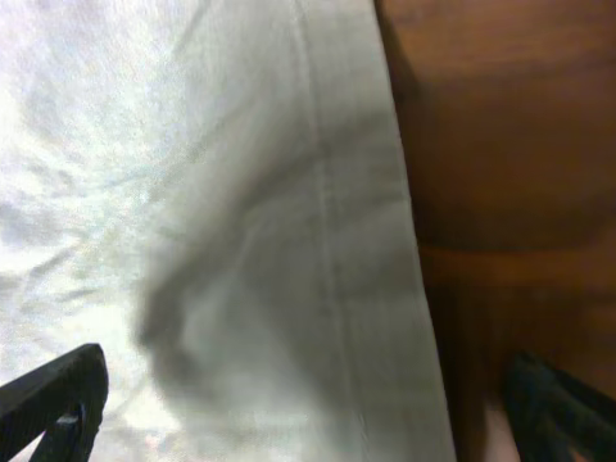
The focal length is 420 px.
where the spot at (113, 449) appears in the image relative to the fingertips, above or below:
below
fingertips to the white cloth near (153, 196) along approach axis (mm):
45
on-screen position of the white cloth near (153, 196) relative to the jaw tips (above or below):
above
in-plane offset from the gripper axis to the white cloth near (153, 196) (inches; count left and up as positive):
[2, 1]
